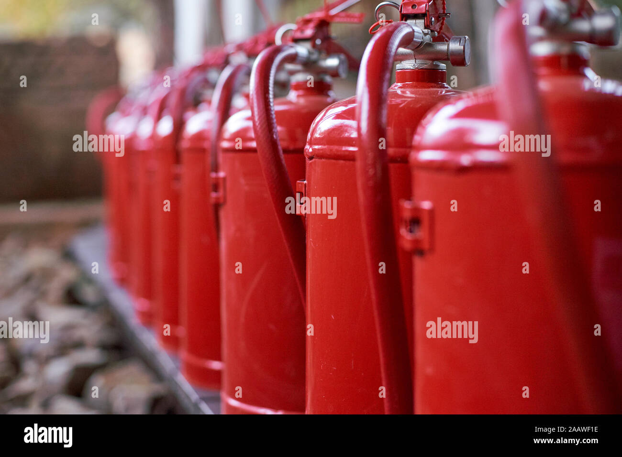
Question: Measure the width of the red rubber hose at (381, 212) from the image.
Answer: 0.03 meters.

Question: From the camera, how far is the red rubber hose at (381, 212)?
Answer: 1.13 meters.

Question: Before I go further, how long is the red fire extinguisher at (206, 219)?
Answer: 0.54 meters.

